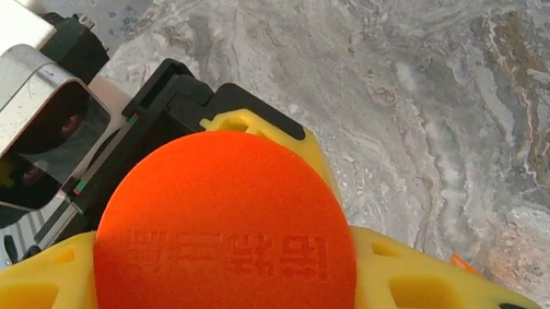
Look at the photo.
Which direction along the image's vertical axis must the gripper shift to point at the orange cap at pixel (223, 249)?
up
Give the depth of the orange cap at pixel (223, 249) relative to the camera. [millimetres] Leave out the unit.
77
